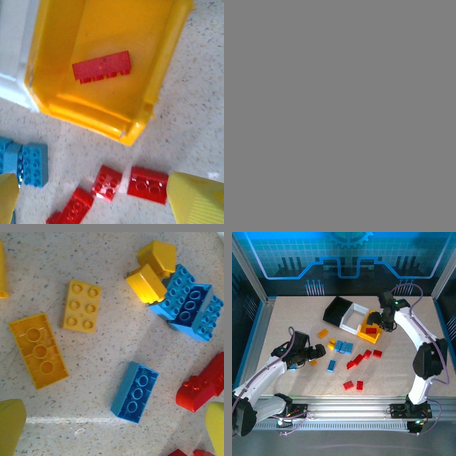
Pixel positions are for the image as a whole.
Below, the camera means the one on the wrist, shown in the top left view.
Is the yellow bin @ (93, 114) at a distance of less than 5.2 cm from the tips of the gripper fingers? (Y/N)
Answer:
N
